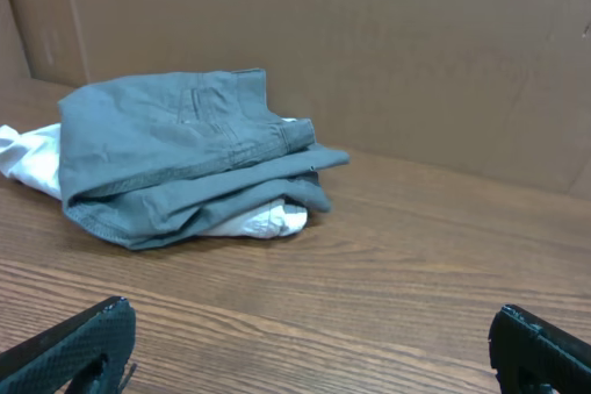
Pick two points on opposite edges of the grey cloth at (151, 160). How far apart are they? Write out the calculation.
Physical size ~ 25.4 cm
Endpoints: (59, 172), (314, 140)
Size in pixels = sqrt((314 - 59)**2 + (172 - 140)**2) = 257 px
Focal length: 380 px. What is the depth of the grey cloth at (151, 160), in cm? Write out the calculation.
Depth = focal length * physical size / size in pixels = 380 * 25.4 / 257 = 37.6 cm
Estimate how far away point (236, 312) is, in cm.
30.0
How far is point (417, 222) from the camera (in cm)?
46.3
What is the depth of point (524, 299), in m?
0.374
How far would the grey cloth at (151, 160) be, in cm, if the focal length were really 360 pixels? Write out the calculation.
Depth = focal length * physical size / size in pixels = 360 * 25.4 / 257 = 35.6 cm
